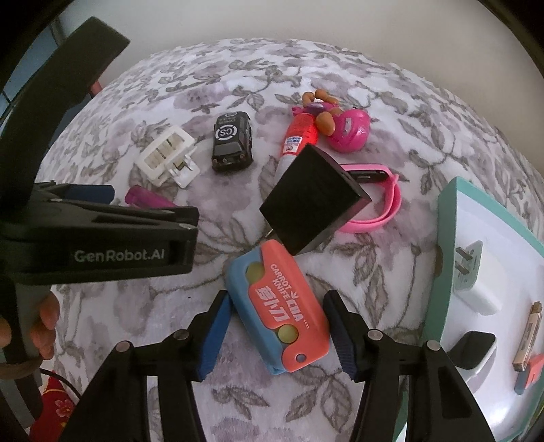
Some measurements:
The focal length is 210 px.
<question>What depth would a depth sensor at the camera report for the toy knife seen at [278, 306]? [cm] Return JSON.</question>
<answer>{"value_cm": 9.9}</answer>
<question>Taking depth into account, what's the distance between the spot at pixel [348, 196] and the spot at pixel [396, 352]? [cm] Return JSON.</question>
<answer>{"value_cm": 7.0}</answer>
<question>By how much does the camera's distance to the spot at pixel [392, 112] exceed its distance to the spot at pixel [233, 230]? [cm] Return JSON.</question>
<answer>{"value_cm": 3.1}</answer>
